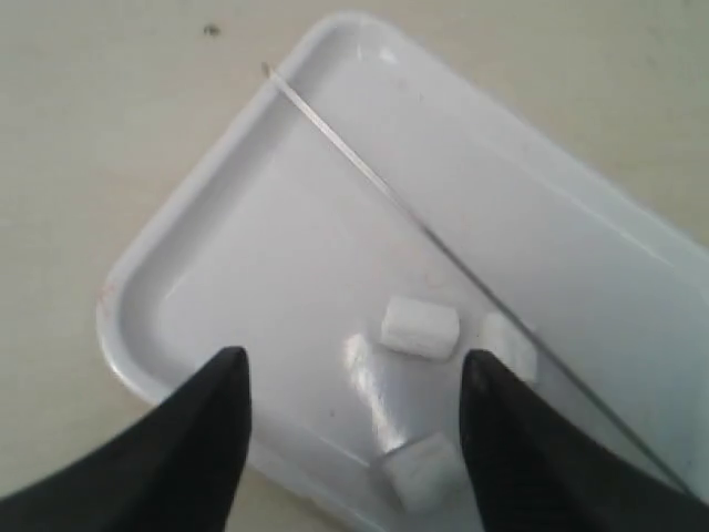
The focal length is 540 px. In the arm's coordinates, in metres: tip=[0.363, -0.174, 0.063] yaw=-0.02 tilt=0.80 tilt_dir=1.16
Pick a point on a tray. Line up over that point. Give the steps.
Tray: pixel (274, 255)
Spot straight below the gripper: (275, 408)
Gap right in the picture ≈ -0.003 m
Gap up in the picture ≈ 0.055 m
Picture right, in the arm's axes = (cos(yaw), sin(yaw)) = (cos(-0.02), sin(-0.02)) = (1.000, -0.020)
Picture up, in the arm's axes = (-sin(yaw), cos(yaw)) = (0.020, 1.000)
Move = gap right · picture right + gap up · picture up = -0.003 · (1.000, -0.020) + 0.055 · (0.020, 1.000) = (-0.002, 0.055) m
Goal = tip + move = (0.363, -0.174) + (-0.002, 0.055) = (0.361, -0.119) m
Length of the move = √((-0.002)² + 0.055²) = 0.055 m
Lined up before the move (within 0.02 m)? 0.055 ≥ 0.02, so no
